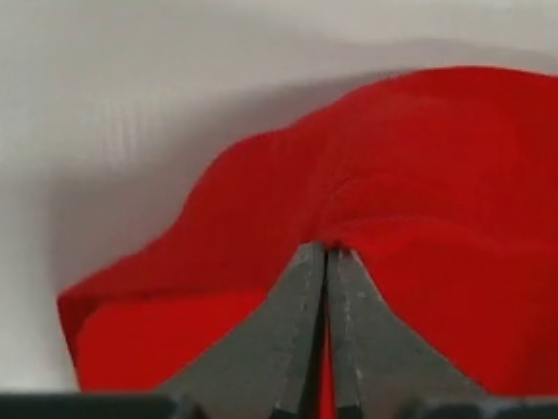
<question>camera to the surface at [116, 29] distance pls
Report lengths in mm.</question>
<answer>325 millimetres from the camera.</answer>
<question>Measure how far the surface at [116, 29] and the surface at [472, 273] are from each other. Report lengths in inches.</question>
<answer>My estimate is 8.0 inches.</answer>
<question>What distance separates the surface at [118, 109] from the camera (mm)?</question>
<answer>I'd estimate 326 millimetres.</answer>
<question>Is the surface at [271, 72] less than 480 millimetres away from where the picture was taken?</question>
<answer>yes</answer>
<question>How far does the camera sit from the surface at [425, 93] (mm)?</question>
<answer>It's about 356 millimetres away.</answer>
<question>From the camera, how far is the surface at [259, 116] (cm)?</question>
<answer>The depth is 34.4 centimetres.</answer>
